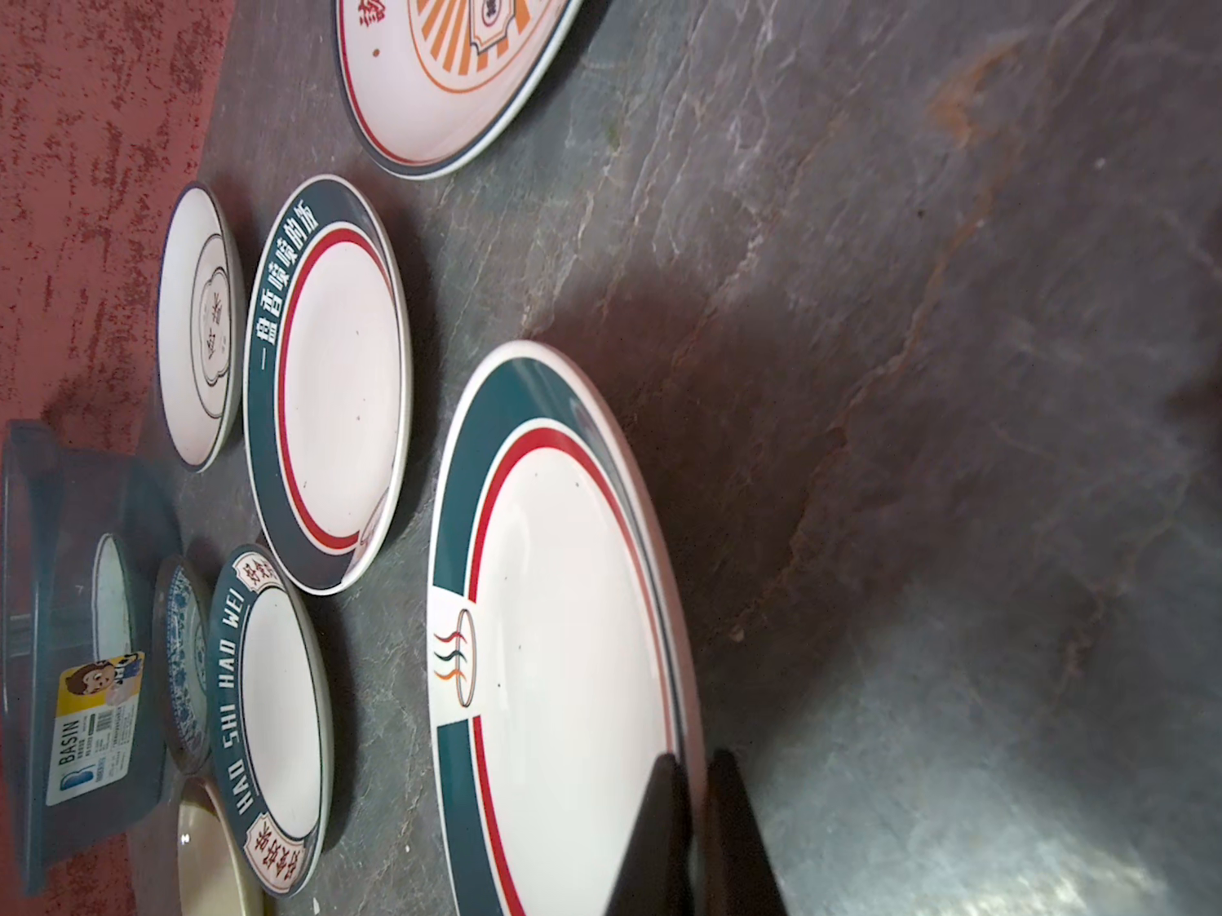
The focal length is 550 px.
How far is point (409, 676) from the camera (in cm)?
25.0
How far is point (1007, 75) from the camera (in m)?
0.108
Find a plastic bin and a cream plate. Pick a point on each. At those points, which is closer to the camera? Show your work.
Plastic bin: at (88, 535), depth ≈ 41.5 cm
Cream plate: at (534, 739), depth ≈ 18.2 cm
Depths: 18.2 < 41.5
Closer to the camera: cream plate
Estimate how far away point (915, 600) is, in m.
0.120
